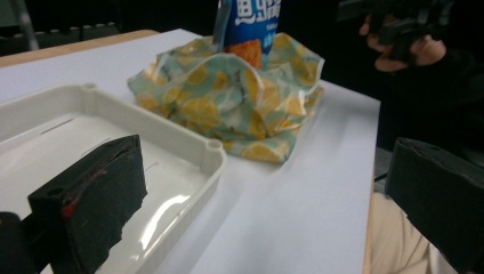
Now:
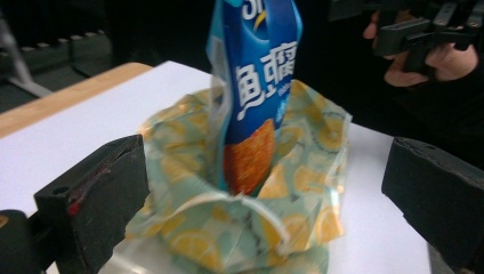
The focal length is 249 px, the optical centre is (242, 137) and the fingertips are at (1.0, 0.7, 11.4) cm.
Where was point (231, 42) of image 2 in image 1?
out of view
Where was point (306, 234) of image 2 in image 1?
[277, 99]
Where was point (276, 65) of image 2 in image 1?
[266, 5]
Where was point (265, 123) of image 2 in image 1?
[254, 41]
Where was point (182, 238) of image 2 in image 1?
[190, 101]
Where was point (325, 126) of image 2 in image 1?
[305, 70]
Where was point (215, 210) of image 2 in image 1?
[216, 82]
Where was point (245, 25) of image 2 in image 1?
out of view
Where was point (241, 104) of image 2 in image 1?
[238, 15]
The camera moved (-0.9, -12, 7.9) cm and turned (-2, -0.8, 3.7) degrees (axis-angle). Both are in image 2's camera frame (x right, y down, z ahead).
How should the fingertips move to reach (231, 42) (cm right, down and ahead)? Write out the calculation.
Same point in image 1: out of view, so can't triangulate
Depth ~ 17.3 cm
Right of the camera = (x - centre x) * depth / focal length = (231 - 242) * 17.3 / 249 = -0.8 cm
Down from the camera = (y - centre y) * depth / focal length = (42 - 137) * 17.3 / 249 = -6.6 cm
From the fingertips = (right, down, depth) - fingertips = (-0.8, -6.6, 17.3) - (1.0, 0.7, 11.4) = (-1.8, -7.3, 5.9) cm
Would the fingertips close on that exact spot? no
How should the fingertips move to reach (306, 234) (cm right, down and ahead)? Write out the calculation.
Same point in image 1: (277, 99)
Lens distortion: small
Corrected for the turn = (277, 99) rotated by (2, 0.8, -3.7) degrees = (278, 88)
Parallax in y = 88 - 234 = -146 px
Pixels from centre = 88 - 137 = -49 px
Depth = (focal length * move down - pixels from centre * move ahead) / parallax = (249 * (-12) - (-49) * 7.9) / (-146) = (-2988 - (-387.1)) / (-146) = -2600.9 / (-146) = 17.8 cm
Right of the camera = (x - centre x) * depth / focal length = (306 - 242) * 17.8 / 249 = 4.6 cm
Down from the camera = (y - centre y) * depth / focal length = (234 - 137) * 17.8 / 249 = 6.9 cm
From the fingertips = (right, down, depth) - fingertips = (4.6, 6.9, 17.8) - (1.0, 0.7, 11.4) = (3.6, 6.2, 6.4) cm
Would the fingertips close on that exact spot? no
